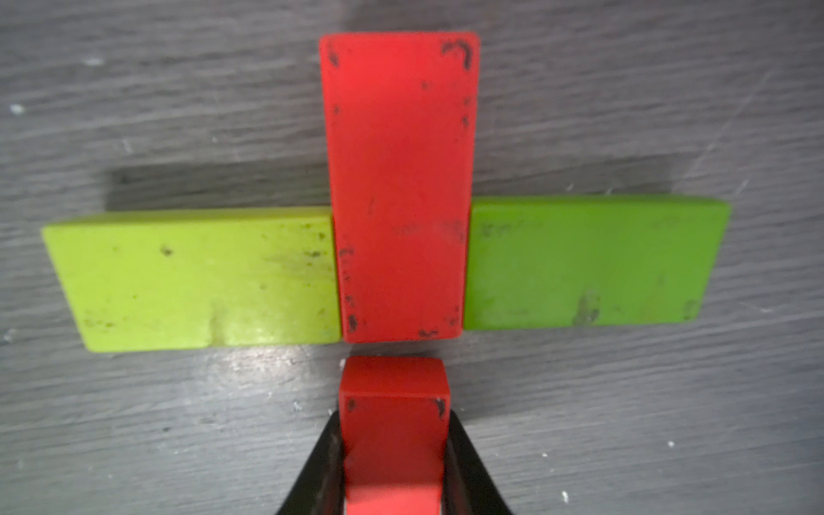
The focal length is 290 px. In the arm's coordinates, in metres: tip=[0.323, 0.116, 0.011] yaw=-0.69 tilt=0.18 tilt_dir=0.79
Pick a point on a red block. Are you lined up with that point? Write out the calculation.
Red block: at (390, 290)
Spot straight below the gripper: (398, 424)
Error right in the picture ≈ -0.002 m
Error up in the picture ≈ 0.050 m
Picture right, in the arm's axes = (cos(yaw), sin(yaw)) = (cos(-0.69), sin(-0.69)) = (0.771, -0.637)
Picture up, in the arm's axes = (-sin(yaw), cos(yaw)) = (0.637, 0.771)
Move = error right × picture right + error up × picture up = -0.002 × (0.771, -0.637) + 0.050 × (0.637, 0.771) = (0.030, 0.040) m
Target = tip + move = (0.323, 0.116) + (0.030, 0.040) = (0.353, 0.156) m
Length of the move = √(0.030² + 0.040²) = 0.050 m
Lined up (within 0.02 m)? 0.050 ≥ 0.02, so no
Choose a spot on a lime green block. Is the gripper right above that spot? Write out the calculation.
Lime green block: at (210, 277)
Spot straight below the gripper: (398, 424)
Error right in the picture ≈ -0.043 m
Error up in the picture ≈ 0.052 m
Picture right, in the arm's axes = (cos(yaw), sin(yaw)) = (cos(-0.69), sin(-0.69)) = (0.771, -0.637)
Picture up, in the arm's axes = (-sin(yaw), cos(yaw)) = (0.637, 0.771)
Move = error right × picture right + error up × picture up = -0.043 × (0.771, -0.637) + 0.052 × (0.637, 0.771) = (0.000, 0.067) m
Target = tip + move = (0.323, 0.116) + (0.000, 0.067) = (0.323, 0.183) m
Length of the move = √(0.000² + 0.067²) = 0.067 m
Lined up (within 0.02 m)? 0.067 ≥ 0.02, so no
